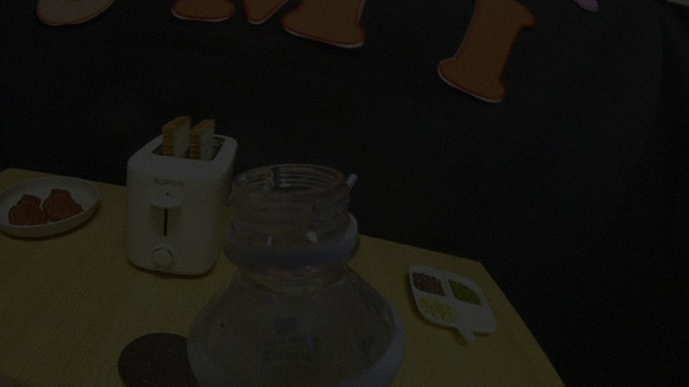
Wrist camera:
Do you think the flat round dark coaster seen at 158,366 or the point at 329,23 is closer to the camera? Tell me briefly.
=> That's the flat round dark coaster seen at 158,366.
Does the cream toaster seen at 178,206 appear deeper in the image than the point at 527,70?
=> No.
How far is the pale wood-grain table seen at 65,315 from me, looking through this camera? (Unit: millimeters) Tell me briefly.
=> Approximately 275 mm.
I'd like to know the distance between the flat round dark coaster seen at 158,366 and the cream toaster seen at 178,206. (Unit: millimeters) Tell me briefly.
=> Just about 200 mm.
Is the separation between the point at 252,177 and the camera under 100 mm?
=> Yes.
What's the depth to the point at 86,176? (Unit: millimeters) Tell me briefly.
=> It's 636 mm away.
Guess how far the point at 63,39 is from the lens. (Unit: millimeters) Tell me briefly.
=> Somewhere near 514 mm.
